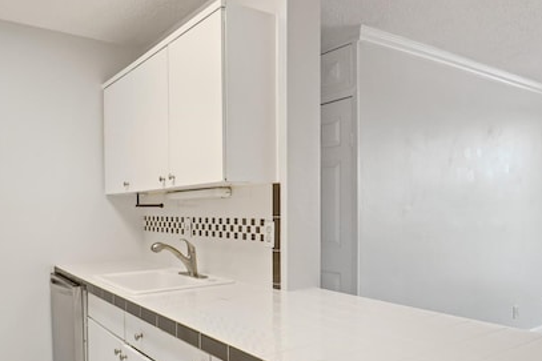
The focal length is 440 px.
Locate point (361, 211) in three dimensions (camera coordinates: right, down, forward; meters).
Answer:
(0.60, 0.21, 3.08)

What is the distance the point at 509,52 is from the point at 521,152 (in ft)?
3.39

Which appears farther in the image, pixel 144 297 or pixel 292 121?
pixel 292 121

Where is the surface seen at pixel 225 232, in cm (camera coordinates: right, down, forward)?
(-25, 29, 243)

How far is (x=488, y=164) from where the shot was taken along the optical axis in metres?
4.01

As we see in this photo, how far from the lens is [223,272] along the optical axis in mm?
2423

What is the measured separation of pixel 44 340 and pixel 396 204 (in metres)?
2.61

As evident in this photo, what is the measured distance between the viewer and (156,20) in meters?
2.87

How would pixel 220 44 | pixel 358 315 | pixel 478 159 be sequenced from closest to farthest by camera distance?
1. pixel 358 315
2. pixel 220 44
3. pixel 478 159

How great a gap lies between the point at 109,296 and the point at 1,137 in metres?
1.49

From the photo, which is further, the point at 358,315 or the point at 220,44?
the point at 220,44

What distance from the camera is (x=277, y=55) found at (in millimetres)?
2115

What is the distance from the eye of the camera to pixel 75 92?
302 cm

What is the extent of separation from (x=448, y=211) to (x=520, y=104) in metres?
1.34

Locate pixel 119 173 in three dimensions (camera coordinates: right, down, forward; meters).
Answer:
(-1.00, -0.04, 2.83)

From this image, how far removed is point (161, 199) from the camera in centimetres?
309

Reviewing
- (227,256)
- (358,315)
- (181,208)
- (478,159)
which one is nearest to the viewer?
(358,315)

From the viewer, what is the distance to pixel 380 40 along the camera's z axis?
3.26 meters

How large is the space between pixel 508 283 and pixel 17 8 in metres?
4.29

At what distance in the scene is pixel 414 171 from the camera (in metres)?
3.45

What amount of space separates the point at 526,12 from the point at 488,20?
21 centimetres

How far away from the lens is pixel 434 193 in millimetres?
3568

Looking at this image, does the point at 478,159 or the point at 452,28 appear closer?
the point at 452,28
